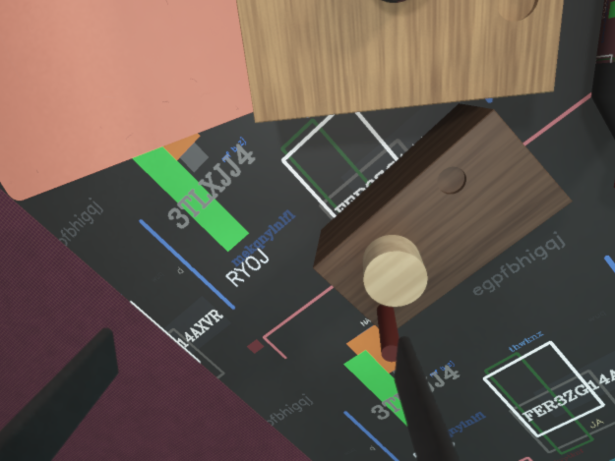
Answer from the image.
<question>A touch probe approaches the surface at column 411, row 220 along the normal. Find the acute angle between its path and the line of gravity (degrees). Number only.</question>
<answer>0</answer>
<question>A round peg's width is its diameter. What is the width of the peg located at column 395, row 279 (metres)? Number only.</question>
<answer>0.031</answer>
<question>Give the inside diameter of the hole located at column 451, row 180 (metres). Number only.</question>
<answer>0.014</answer>
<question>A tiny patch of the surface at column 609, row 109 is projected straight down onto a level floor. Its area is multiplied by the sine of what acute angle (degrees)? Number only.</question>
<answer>4</answer>
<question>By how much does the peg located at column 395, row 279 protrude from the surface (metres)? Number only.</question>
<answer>0.021</answer>
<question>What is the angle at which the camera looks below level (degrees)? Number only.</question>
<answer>68</answer>
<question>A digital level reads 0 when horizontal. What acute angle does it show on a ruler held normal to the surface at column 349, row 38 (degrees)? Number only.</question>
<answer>90</answer>
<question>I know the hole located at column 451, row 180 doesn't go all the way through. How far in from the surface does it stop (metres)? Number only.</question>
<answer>0.003</answer>
